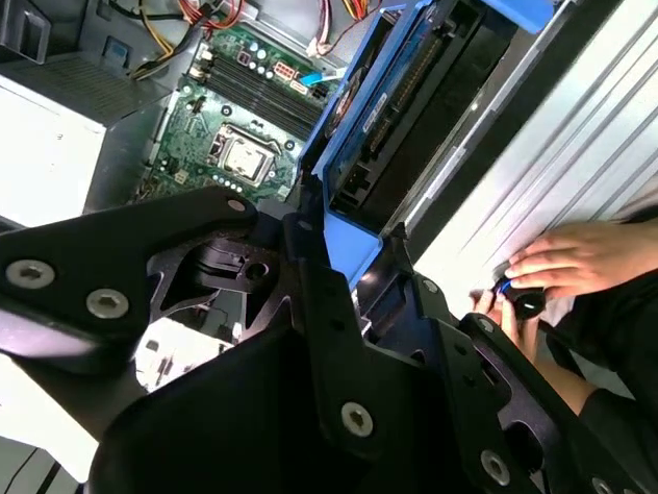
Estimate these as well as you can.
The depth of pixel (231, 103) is 43 cm.
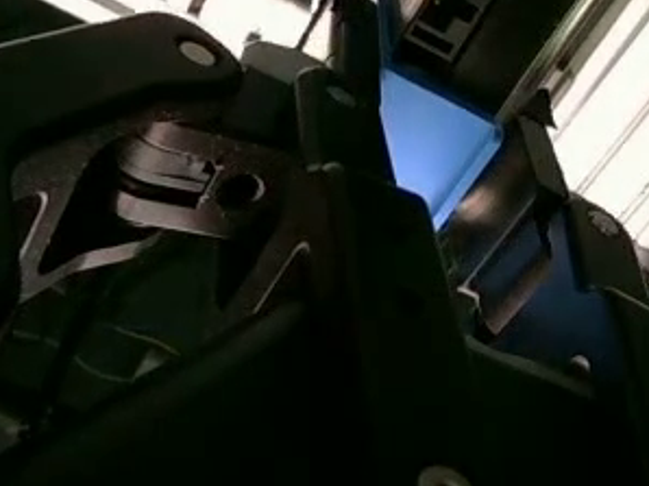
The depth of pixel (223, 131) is 10 cm.
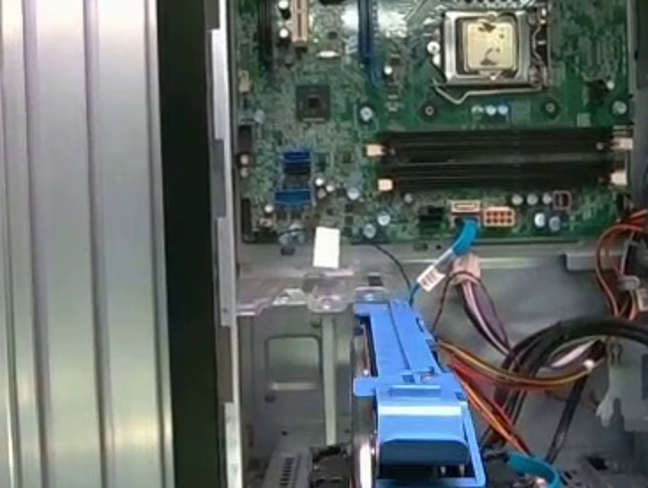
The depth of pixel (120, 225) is 46 cm.
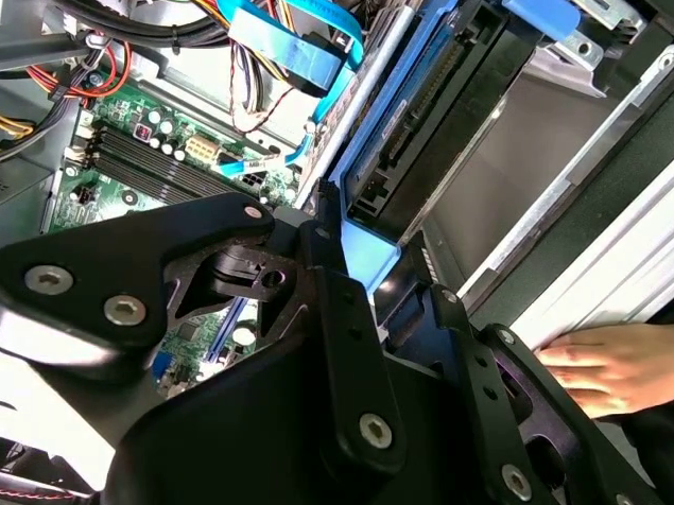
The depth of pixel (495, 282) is 17 cm.
